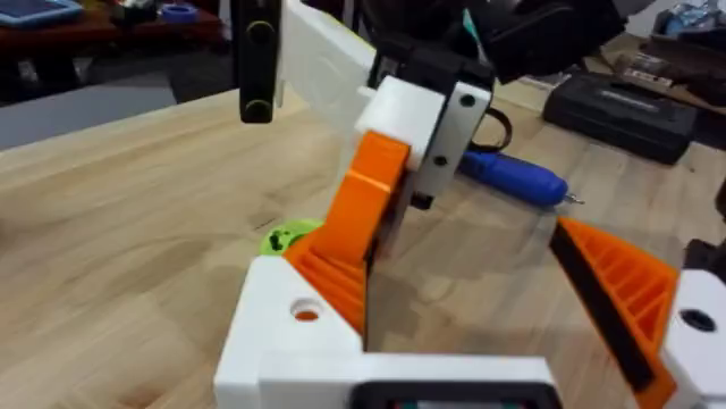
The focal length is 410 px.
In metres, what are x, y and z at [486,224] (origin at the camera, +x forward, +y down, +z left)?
(0.479, 0.018, -0.146)

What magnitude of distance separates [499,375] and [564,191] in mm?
490

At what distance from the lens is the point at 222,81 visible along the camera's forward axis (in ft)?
8.41

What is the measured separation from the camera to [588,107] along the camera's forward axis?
70.0 cm

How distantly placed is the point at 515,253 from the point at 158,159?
0.43 m

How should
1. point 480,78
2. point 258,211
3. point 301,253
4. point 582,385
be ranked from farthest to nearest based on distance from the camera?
point 258,211, point 582,385, point 480,78, point 301,253

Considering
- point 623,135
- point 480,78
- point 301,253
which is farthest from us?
point 623,135

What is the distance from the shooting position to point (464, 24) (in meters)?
0.26

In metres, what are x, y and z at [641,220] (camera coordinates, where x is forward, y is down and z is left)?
(0.518, 0.015, -0.353)

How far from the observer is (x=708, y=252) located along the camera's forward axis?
0.45 meters

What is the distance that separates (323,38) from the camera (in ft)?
0.73

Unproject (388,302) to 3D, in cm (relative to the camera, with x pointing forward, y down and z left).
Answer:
(36.7, 8.4, -2.6)

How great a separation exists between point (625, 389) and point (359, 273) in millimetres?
324

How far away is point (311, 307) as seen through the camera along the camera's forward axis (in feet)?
0.28

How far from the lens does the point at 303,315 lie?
3.36 inches

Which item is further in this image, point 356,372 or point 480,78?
point 480,78

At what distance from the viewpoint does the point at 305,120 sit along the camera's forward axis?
0.63 meters

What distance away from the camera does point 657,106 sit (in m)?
0.72

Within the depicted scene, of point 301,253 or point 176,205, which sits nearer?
point 301,253

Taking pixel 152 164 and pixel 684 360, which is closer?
pixel 684 360

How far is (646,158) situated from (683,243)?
23.2cm

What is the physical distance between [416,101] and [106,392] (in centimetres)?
27.7

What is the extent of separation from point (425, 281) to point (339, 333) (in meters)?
0.32
